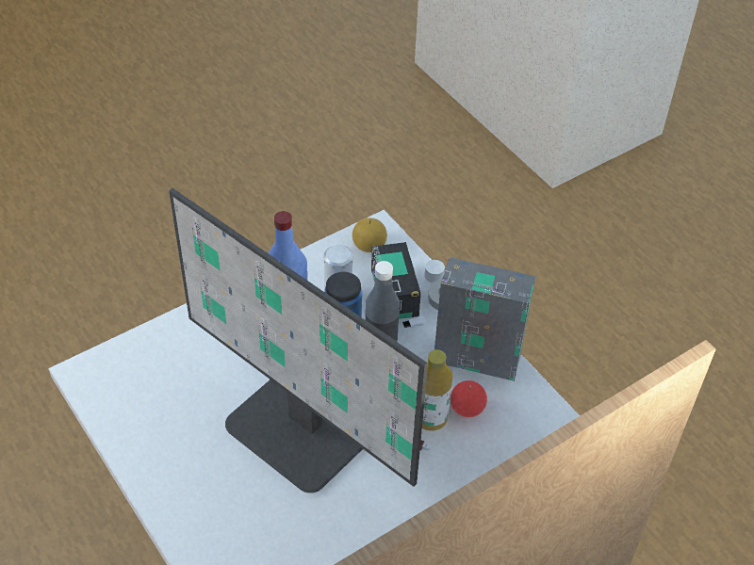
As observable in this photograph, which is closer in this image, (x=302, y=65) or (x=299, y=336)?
(x=299, y=336)

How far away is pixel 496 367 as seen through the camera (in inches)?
82.53

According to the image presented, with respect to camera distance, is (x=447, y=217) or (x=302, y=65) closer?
(x=447, y=217)

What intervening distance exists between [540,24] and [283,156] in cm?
94.3

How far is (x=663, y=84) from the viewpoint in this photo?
3.71 m

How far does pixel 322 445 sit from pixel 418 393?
394mm

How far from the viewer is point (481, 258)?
3529 mm

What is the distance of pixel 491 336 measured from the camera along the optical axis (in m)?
2.04

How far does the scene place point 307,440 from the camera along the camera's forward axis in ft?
6.58

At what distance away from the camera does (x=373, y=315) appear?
203.4 centimetres

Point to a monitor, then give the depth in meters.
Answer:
(300, 359), 1.852 meters

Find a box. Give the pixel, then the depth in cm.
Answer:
[401,276], 217.8 cm

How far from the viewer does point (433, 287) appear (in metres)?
2.23

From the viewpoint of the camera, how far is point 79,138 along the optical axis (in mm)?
3838

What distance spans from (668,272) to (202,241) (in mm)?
2029

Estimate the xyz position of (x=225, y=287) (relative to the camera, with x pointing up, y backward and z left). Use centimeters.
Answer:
(-0.8, -188.3, 24.5)

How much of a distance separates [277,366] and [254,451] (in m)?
0.17

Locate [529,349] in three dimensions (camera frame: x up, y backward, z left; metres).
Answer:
(-0.191, -3.303, -0.432)

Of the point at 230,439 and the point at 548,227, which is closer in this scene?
the point at 230,439
